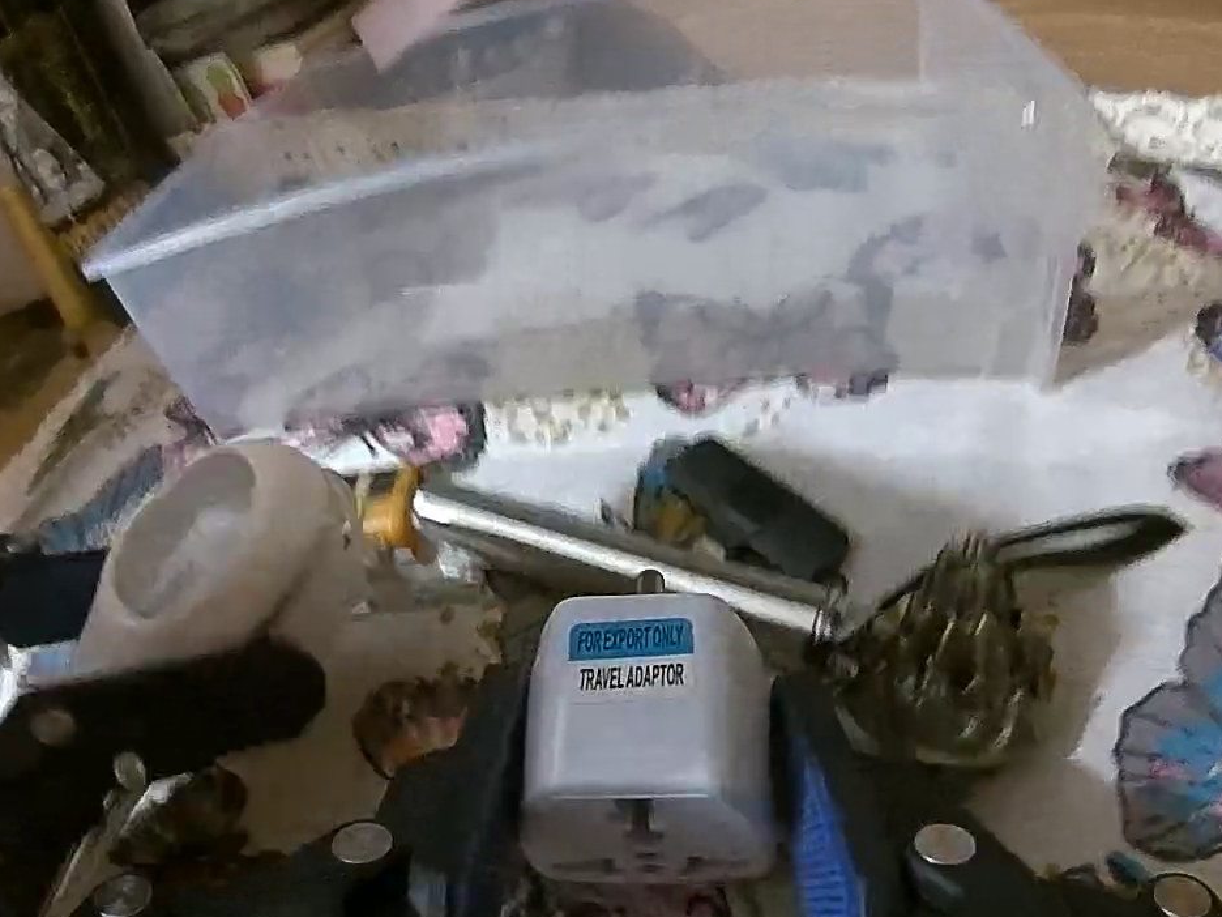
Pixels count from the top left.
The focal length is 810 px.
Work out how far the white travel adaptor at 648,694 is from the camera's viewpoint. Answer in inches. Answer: 3.7 in from the camera.
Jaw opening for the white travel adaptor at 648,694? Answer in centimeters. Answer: Around 3.0 cm across.
